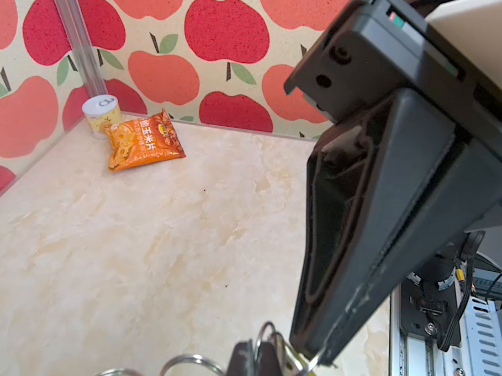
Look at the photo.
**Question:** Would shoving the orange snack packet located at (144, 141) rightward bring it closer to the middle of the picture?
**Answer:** yes

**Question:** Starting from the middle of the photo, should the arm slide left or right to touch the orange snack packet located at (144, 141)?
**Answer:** left

